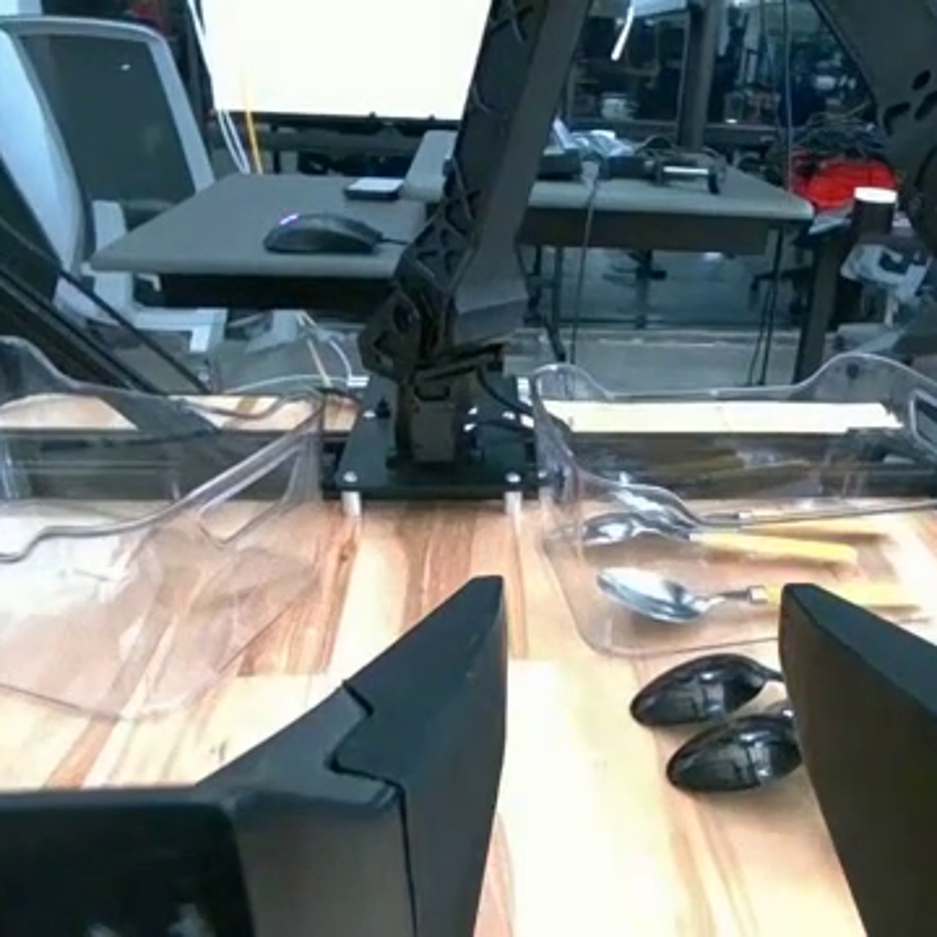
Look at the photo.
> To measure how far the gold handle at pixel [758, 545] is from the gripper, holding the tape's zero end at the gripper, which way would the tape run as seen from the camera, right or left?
right
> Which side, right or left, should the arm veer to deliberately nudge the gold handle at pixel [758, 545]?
right
